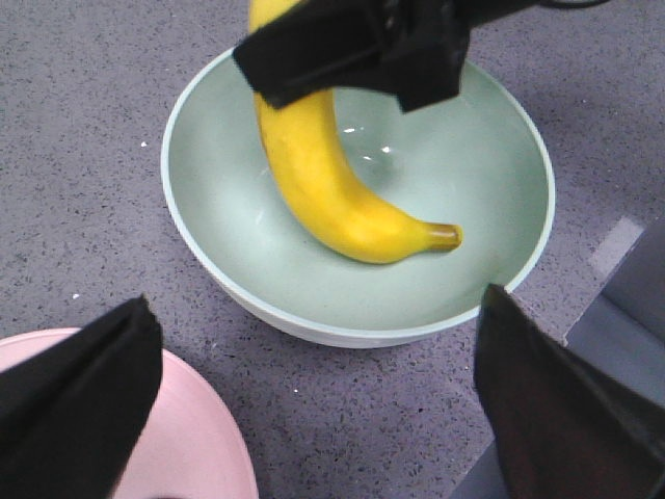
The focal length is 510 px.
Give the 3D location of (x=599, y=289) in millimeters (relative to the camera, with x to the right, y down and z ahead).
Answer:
(176, 42, 340)

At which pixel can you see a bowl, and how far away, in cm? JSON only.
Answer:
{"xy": [468, 178], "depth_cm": 31.2}

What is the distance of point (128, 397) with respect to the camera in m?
0.092

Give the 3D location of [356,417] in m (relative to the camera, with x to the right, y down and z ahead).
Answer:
(0.013, 0.105, 0.282)

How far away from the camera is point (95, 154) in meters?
0.357

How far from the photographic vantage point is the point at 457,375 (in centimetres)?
30.0

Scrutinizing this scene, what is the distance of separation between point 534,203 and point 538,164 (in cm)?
2.2

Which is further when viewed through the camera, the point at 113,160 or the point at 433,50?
the point at 113,160

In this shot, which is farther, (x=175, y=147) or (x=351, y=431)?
(x=351, y=431)

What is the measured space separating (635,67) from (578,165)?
14.8 cm

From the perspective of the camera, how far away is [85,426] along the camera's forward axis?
7.9 cm

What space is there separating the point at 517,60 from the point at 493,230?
0.790 feet

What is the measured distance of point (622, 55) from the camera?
1.555 feet

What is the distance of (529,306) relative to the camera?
32.9 centimetres

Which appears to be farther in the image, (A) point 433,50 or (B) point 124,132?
(B) point 124,132

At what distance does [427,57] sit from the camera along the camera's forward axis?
0.523ft

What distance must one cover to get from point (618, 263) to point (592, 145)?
0.108 m

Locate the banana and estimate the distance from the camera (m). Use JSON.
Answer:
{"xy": [322, 188], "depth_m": 0.259}

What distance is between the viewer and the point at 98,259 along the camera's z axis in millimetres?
316
